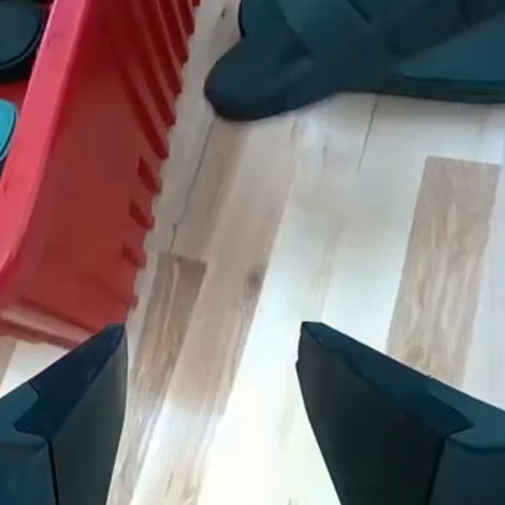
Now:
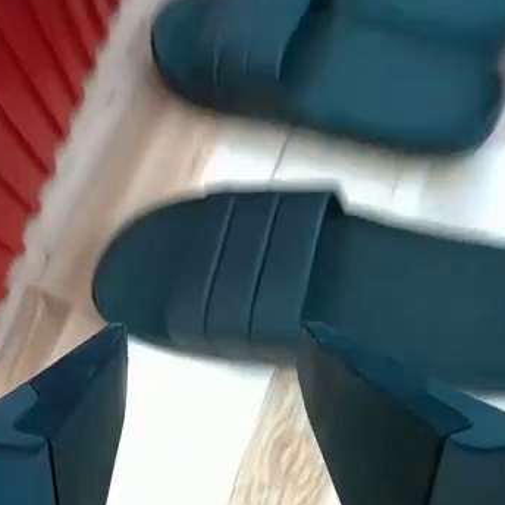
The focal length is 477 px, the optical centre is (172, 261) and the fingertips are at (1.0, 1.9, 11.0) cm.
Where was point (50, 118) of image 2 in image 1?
[163, 105]
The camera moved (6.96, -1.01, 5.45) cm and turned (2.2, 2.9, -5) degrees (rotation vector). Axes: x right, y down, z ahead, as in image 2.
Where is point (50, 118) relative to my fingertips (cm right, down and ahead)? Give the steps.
In image 1: (163, 105)
Lens distortion: small
Without the rotation = (163, 105) rotated by (-2.2, -2.9, 5) degrees = (152, 124)
Shift in x = 152 - 50 = 102 px
Pixels from centre = 152 - 172 = -20 px
Depth = (focal length * move right - pixels from centre * move ahead) / shift = (477 * 6.96 - (-20) * 5.45) / 102 = (3319.92 - (-109)) / 102 = 3428.92 / 102 = 33.6 cm
Right of the camera = (x - centre x) * depth / focal length = (50 - 172) * 33.6 / 477 = -8.6 cm
Down from the camera = (y - centre y) * depth / focal length = (118 - 261) * 33.6 / 477 = -10.1 cm
From the fingertips = (right, down, depth) - fingertips = (-8.6, -10.1, 33.6) - (1.0, 1.9, 11.0) = (-9.6, -12.0, 22.6) cm
Would closing now pinch that exact spot? no
